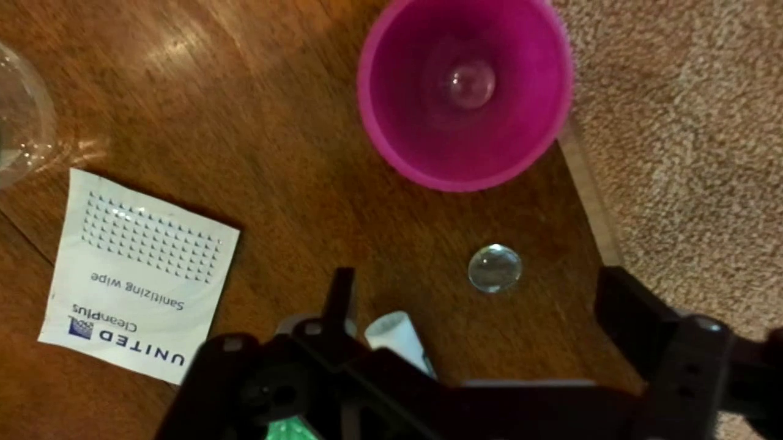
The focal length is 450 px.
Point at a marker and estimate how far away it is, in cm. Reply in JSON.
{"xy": [401, 340], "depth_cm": 17.5}
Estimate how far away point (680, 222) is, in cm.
17.1
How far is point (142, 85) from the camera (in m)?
0.156
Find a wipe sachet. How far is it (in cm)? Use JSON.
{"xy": [140, 275], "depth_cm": 17.9}
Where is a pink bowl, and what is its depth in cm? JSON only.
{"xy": [450, 179], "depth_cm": 13.7}
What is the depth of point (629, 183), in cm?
16.5
